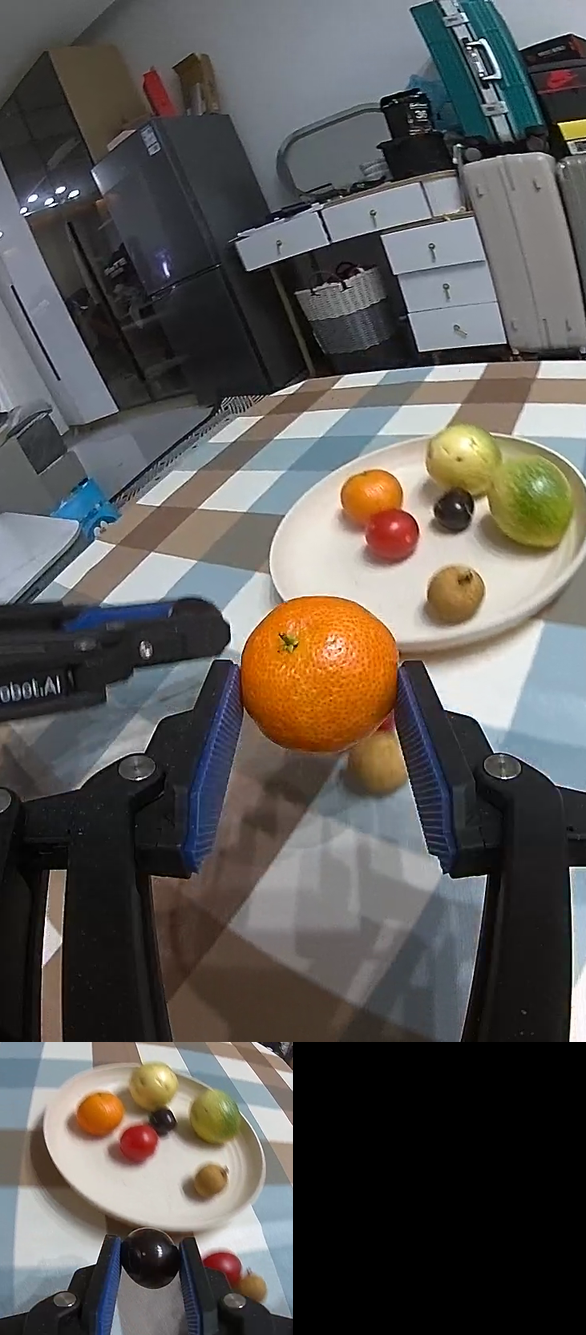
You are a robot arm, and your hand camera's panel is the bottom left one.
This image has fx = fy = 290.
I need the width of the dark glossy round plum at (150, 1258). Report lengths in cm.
2.6 cm.

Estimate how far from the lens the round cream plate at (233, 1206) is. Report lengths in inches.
8.9 in.

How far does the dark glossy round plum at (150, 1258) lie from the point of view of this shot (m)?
0.111 m.

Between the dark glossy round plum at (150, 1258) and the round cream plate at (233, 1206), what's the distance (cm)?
13.3 cm.

